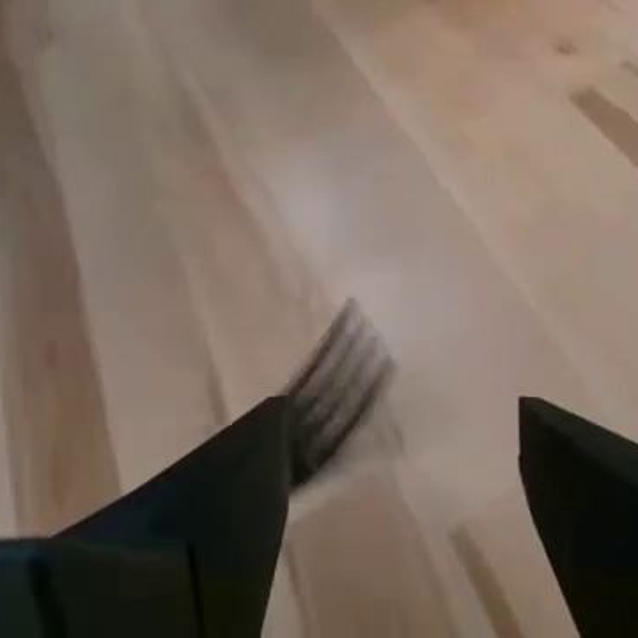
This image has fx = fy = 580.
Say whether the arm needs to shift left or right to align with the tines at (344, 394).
Left, no doubt.

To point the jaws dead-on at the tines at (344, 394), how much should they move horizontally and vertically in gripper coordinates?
The gripper should go 14 millimetres to the left and 22 millimetres down.

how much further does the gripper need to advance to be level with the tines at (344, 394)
About 51 millimetres, forward only.

